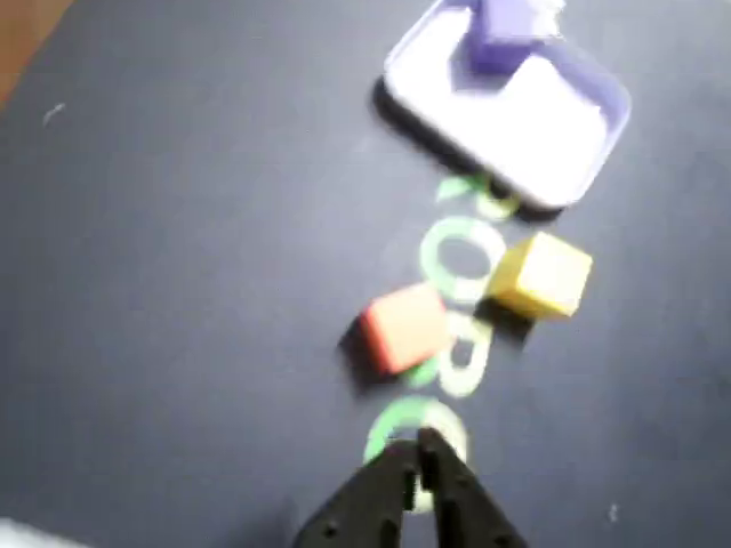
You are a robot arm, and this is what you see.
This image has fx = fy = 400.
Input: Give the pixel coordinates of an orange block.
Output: <402, 327>
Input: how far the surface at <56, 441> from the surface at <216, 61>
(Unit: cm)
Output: about 16.3 centimetres
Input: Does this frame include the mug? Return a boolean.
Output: false
